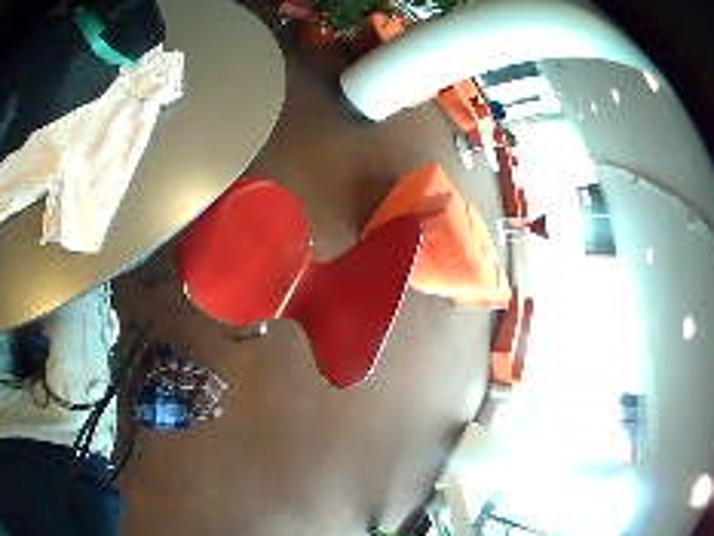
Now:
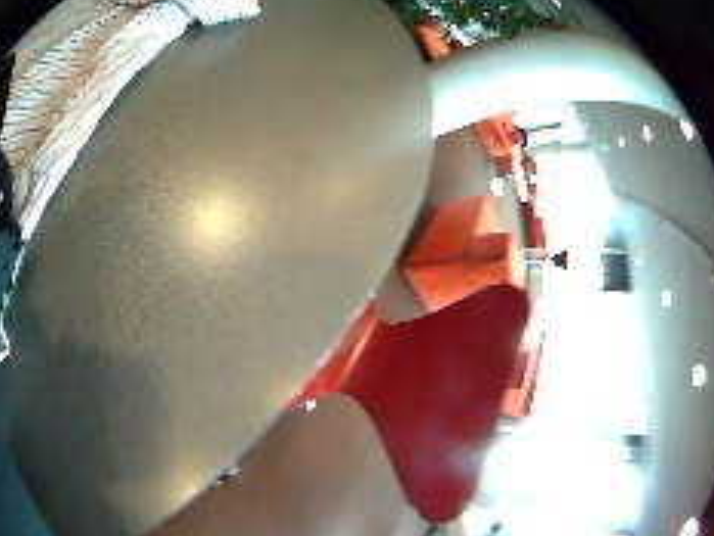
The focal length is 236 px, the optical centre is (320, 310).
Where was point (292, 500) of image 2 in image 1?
[277, 452]
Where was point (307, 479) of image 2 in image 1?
[289, 430]
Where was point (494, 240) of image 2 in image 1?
[440, 199]
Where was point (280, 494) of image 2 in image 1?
[264, 445]
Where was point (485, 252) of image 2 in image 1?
[430, 210]
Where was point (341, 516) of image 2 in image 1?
[328, 471]
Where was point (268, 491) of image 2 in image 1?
[252, 442]
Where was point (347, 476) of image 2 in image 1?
[328, 429]
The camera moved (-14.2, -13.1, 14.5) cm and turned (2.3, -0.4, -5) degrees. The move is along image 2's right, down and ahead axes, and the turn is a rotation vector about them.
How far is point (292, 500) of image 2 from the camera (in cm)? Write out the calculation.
Same point in image 1: (277, 452)
Lens distortion: too large to triangulate
Estimated depth ~ 86.1 cm
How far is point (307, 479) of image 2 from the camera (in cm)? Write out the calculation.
Same point in image 1: (289, 430)
Lens distortion: too large to triangulate
Estimated depth ~ 90.6 cm
